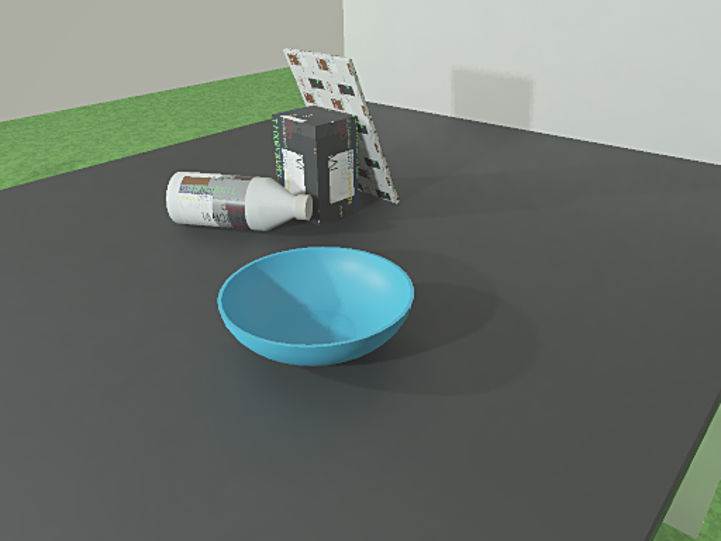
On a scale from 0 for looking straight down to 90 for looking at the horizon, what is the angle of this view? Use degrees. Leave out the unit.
62
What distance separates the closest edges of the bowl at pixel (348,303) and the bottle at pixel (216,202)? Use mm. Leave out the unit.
123
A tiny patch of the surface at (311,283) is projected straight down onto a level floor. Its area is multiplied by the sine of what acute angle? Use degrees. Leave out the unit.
49
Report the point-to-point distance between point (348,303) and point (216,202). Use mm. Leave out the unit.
237
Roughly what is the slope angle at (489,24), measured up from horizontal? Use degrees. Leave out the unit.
90
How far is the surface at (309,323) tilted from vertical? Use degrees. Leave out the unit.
90
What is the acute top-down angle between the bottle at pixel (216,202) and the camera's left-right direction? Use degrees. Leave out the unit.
13
